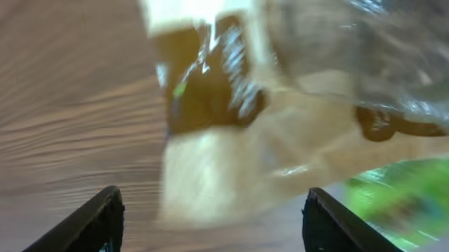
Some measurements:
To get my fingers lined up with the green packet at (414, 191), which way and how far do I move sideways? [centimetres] 13.3 to the right
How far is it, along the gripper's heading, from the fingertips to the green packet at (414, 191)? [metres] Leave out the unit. 0.101
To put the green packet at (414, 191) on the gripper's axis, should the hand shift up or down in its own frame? down
